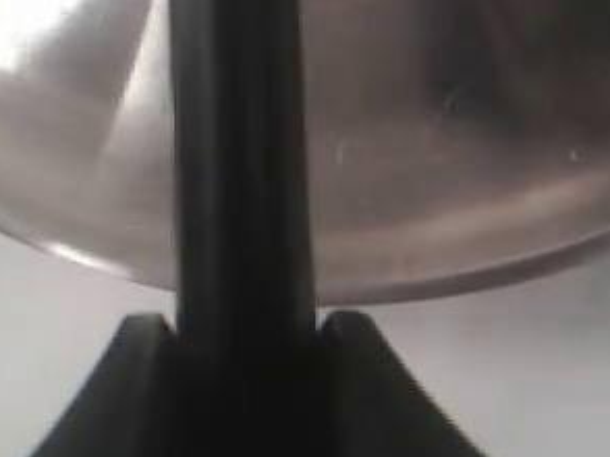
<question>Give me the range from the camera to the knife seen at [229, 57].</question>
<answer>0.106 m.</answer>
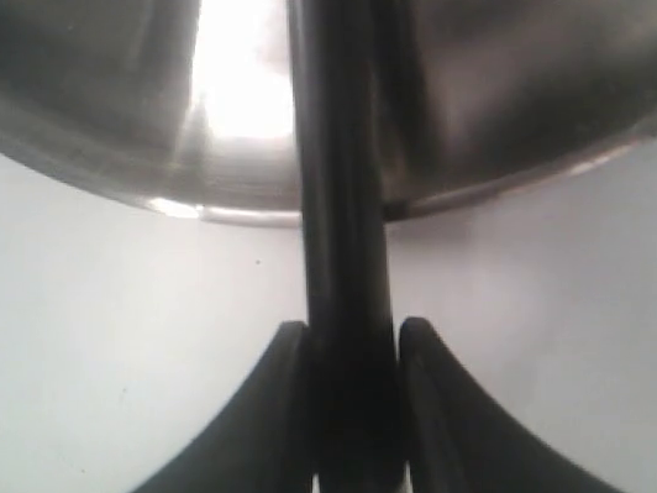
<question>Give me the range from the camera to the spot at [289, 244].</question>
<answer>0.152 m.</answer>
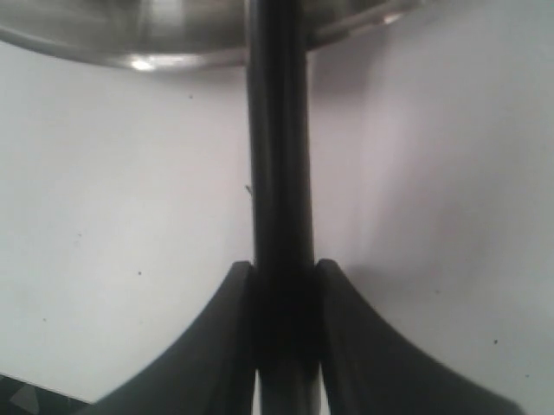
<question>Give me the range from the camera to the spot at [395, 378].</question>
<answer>0.066 m.</answer>
